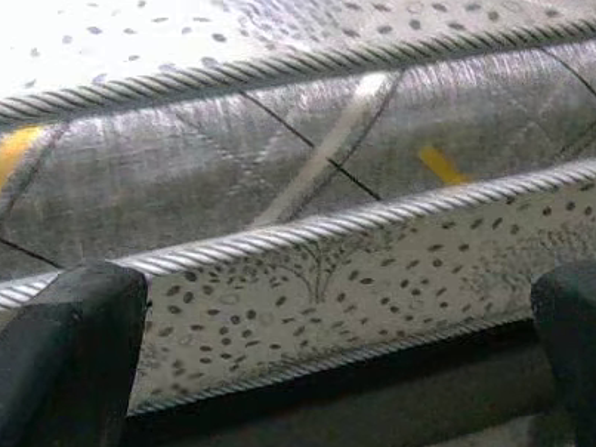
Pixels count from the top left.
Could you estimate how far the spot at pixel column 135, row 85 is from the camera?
About 233mm
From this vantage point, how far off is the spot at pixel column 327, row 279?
About 293mm
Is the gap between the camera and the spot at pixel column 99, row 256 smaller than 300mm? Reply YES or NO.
YES
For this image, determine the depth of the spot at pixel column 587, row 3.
About 289mm
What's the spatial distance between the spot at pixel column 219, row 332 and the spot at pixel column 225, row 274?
About 48mm
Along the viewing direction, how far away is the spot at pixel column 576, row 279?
About 94mm
